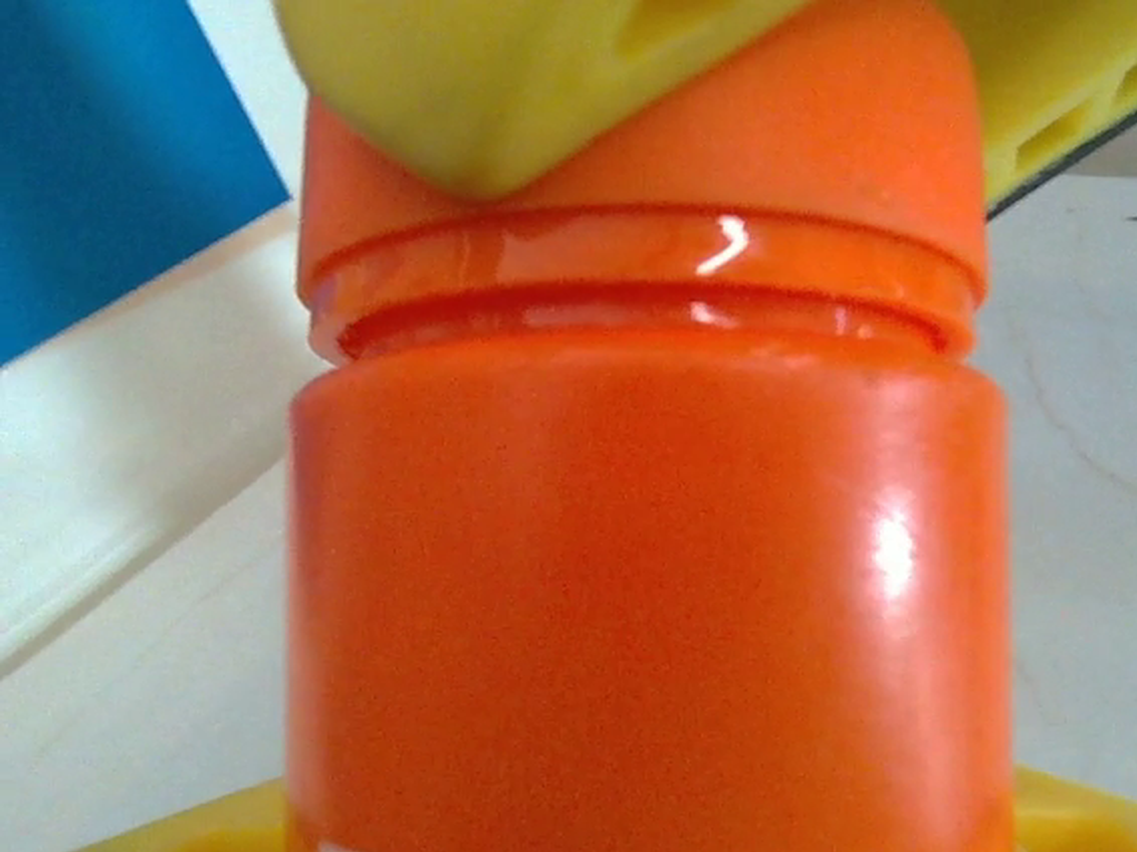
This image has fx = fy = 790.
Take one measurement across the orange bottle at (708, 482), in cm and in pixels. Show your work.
True span ~ 5.4 cm
Opposite edges: (290, 482), (1007, 482)
Span in pixels = 1007 - 290 = 717 px
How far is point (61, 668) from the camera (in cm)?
41.1
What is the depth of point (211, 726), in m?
0.36
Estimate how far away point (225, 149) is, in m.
0.46
